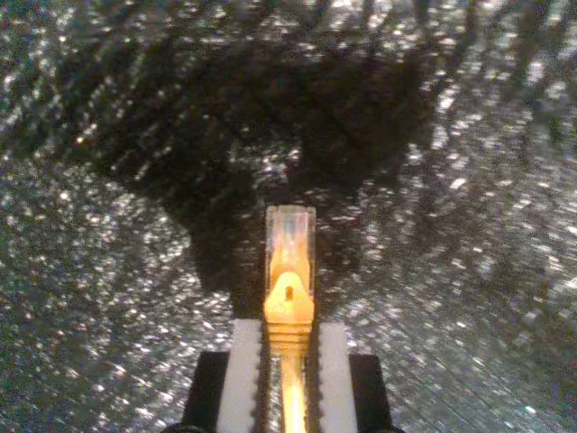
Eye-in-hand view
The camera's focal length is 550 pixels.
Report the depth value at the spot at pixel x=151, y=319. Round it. 0.15 m.
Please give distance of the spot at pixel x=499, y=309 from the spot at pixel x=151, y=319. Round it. 0.10 m.
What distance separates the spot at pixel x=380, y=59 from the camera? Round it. 0.13 m.
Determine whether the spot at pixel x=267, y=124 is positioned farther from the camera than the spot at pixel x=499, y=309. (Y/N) N.
